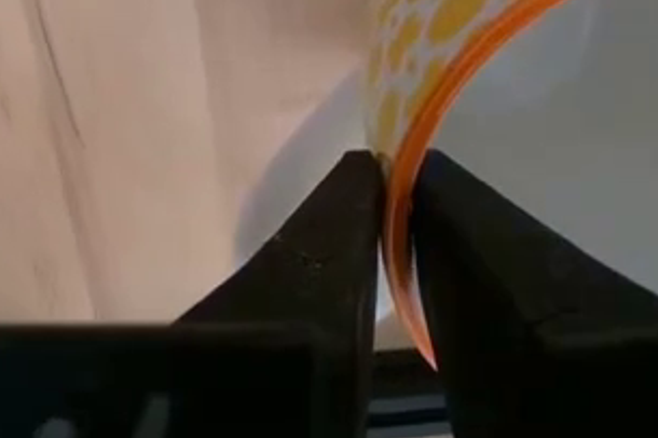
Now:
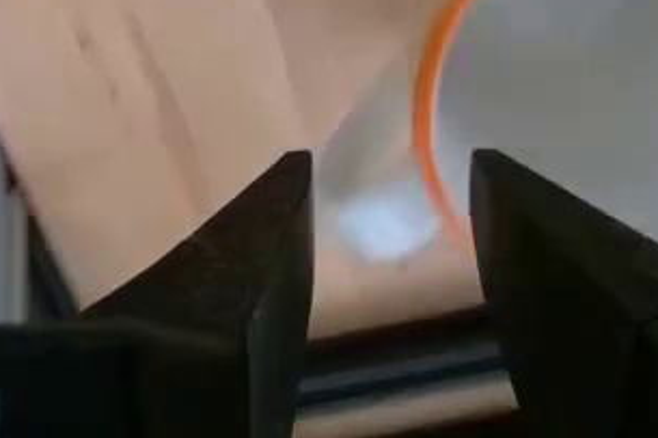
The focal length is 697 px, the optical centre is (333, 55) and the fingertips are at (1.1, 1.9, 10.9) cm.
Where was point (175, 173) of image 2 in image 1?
[52, 166]
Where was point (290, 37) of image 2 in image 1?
[215, 34]
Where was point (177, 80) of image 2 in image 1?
[73, 62]
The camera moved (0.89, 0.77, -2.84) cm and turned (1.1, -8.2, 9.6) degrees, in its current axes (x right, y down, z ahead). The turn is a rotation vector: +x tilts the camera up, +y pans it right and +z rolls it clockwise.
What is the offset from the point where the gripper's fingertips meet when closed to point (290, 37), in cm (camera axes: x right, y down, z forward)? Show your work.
Match in image 1: (215, 34)
Lens distortion: small
Corrected for the turn = (215, 34) rotated by (-1.1, 8.2, -9.6) degrees = (315, 59)
Disparity in x = 315 − 290 = 25 px
Pixels from centre = 315 − 333 = -18 px
Depth = (focal length × move right − pixels from centre × move ahead) ÷ disparity = (697 × 0.89 − (-18) × (-2.84)) ÷ 25 = (620.33 − 51.12) ÷ 25 = 569.21 ÷ 25 = 22.8 cm
Right of the camera = (x − centre x) × depth ÷ focal length = (290 − 333) × 22.8 ÷ 697 = -1.4 cm
Down from the camera = (y − centre y) × depth ÷ focal length = (37 − 55) × 22.8 ÷ 697 = -0.6 cm
From the fingertips = (right, down, depth) − fingertips = (-1.4, -0.6, 22.8) − (1.1, 1.9, 10.9) = (-2.5, -2.5, 11.9) cm
Is that point where the fingertips would close? no
